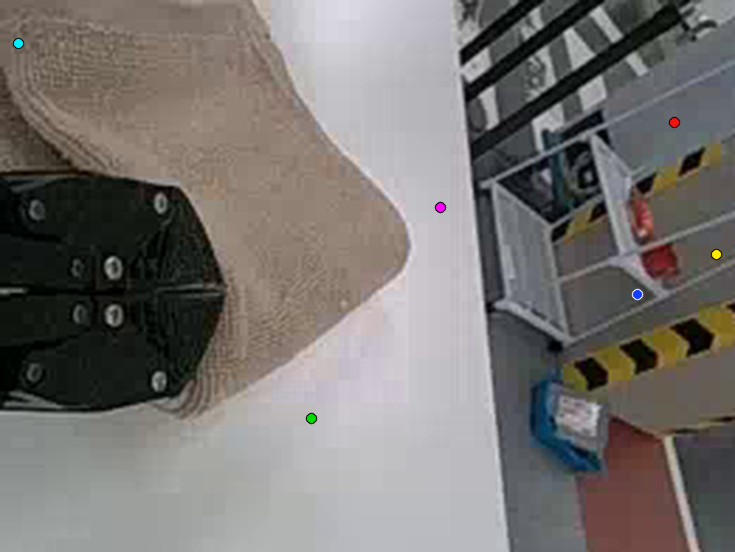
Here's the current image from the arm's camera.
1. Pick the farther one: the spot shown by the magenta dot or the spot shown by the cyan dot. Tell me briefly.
That would be the spot shown by the magenta dot.
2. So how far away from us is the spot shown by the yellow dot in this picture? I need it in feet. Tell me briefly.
Roughly 6.1 feet from the viewpoint.
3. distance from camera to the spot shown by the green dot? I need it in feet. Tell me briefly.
1.0 feet, roughly.
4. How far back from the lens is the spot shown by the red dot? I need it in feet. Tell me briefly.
Its depth is about 7.4 feet.
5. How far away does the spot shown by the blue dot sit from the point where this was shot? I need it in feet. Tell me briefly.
6.7 feet.
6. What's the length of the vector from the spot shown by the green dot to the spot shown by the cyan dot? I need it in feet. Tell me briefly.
Close to 0.7 feet.
